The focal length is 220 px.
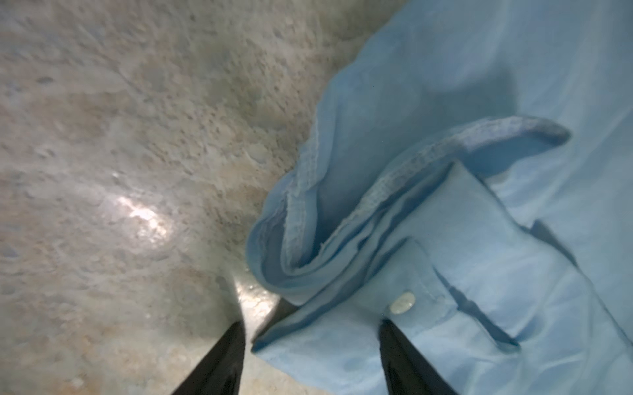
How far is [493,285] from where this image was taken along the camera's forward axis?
9.7cm

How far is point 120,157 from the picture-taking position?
0.222ft

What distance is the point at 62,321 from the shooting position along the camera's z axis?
0.253 ft

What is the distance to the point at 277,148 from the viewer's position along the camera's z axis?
78mm

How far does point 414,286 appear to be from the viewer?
84 mm

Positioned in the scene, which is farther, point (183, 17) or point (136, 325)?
point (136, 325)

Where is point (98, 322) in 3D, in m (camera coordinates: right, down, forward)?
(-0.077, 0.040, 0.080)

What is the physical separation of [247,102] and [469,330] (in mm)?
128

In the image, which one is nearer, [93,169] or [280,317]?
[93,169]

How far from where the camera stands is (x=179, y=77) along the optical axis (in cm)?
6.6

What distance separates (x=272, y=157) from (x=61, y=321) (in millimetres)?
91

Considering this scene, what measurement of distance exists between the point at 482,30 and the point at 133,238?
13.0 centimetres

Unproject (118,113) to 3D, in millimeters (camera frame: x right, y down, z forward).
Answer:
(-56, -24, 65)

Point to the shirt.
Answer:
(445, 204)

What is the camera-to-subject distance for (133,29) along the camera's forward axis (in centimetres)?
6.0

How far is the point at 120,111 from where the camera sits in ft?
0.212

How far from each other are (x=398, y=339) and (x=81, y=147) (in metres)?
0.117
